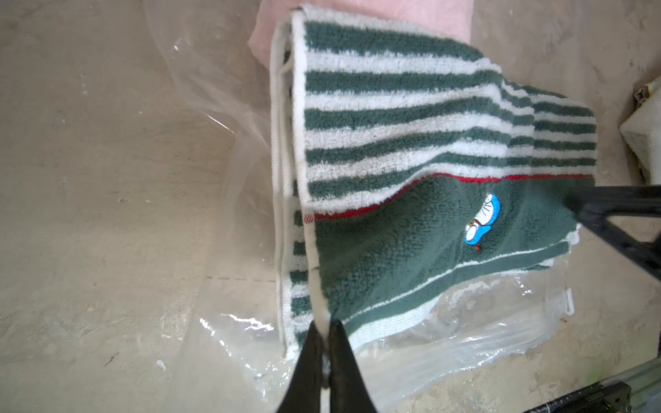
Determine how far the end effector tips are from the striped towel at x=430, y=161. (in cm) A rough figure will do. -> 10
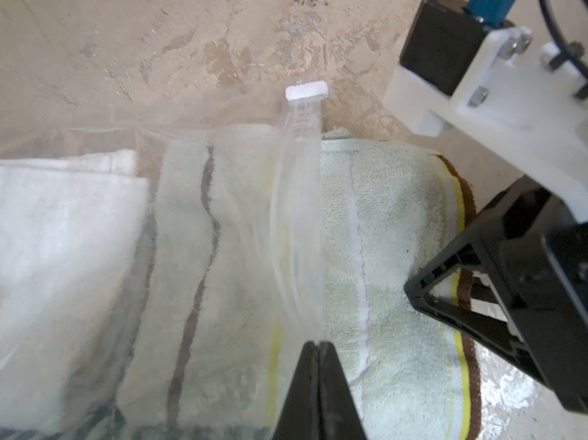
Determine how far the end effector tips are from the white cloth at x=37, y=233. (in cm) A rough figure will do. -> 21
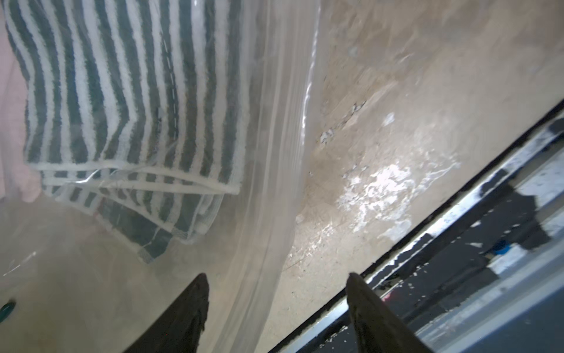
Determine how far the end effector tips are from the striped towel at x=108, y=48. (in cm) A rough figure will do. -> 18
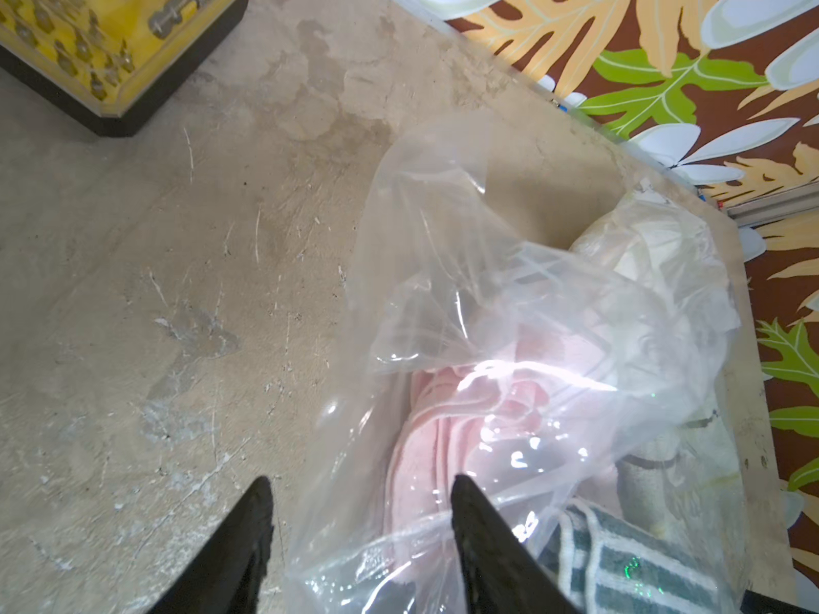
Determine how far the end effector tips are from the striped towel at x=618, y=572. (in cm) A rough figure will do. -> 16
